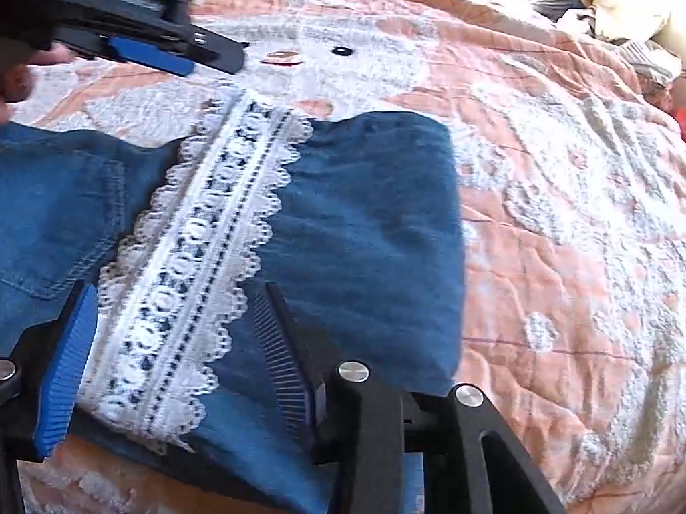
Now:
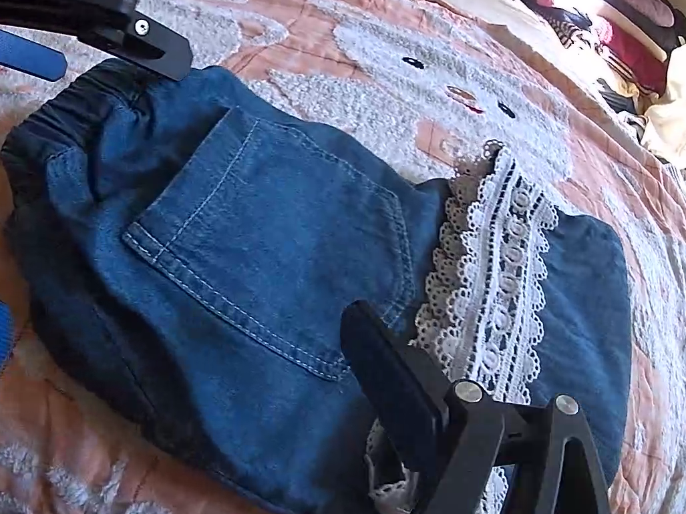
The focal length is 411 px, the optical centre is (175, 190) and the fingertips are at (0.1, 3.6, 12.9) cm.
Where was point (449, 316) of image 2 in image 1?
[138, 237]
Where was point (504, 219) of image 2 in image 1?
[224, 144]
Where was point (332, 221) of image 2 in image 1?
[63, 195]
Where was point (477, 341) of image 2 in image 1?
[156, 251]
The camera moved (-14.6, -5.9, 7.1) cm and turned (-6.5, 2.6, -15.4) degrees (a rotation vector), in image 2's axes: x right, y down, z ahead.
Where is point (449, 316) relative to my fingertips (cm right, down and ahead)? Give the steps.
In image 1: (138, 237)
Lens distortion: too large to triangulate
Depth ≈ 13.9 cm
Right of the camera ≈ 11.6 cm
Down from the camera ≈ 5.3 cm
From the fingertips = (right, down, depth) - fingertips = (11.6, 5.3, 13.9) - (0.1, 3.6, 12.9) = (11.5, 1.7, 1.0) cm
Between the fingers? no
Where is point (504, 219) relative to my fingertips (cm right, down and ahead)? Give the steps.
In image 1: (224, 144)
Lens distortion: too large to triangulate
Depth ≈ 16.7 cm
Right of the camera ≈ 17.6 cm
Down from the camera ≈ 1.6 cm
From the fingertips = (right, down, depth) - fingertips = (17.6, 1.6, 16.7) - (0.1, 3.6, 12.9) = (17.5, -2.0, 3.8) cm
Between the fingers? no
